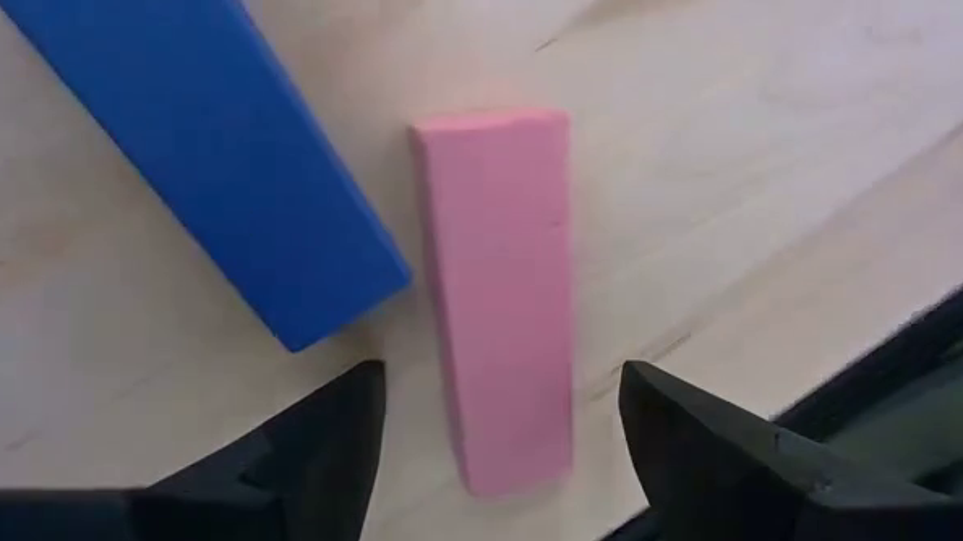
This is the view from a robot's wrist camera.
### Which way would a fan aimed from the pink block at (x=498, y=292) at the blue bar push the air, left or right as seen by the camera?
left

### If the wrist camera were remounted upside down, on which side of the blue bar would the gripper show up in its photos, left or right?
left

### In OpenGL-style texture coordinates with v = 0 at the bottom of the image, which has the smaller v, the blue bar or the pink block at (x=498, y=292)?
the pink block

